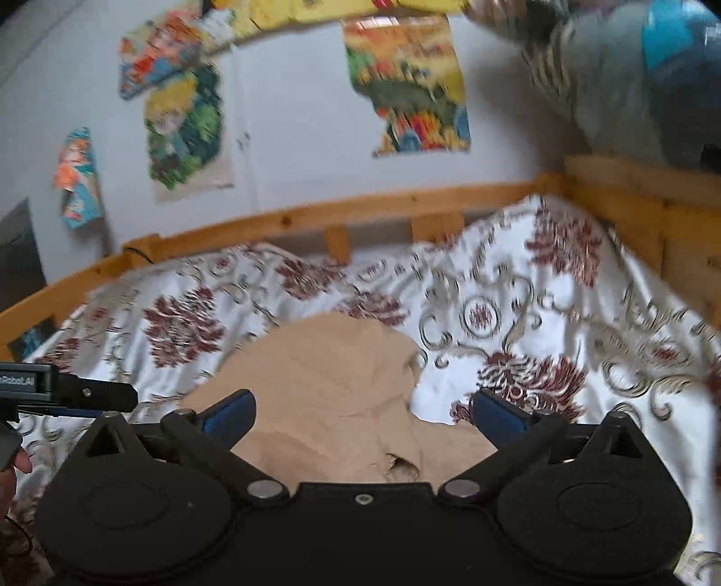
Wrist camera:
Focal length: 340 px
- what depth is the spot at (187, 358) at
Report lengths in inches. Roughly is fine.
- About 21 inches from the camera.
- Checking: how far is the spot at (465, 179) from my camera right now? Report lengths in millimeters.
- Looks like 757 millimeters.
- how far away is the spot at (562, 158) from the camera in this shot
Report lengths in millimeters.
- Roughly 699 millimeters.
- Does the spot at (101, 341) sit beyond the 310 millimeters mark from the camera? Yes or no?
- Yes
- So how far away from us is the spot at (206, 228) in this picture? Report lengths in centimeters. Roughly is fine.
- Looks like 80 centimeters.
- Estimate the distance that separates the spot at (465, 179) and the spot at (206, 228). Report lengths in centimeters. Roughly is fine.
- ~68 centimeters
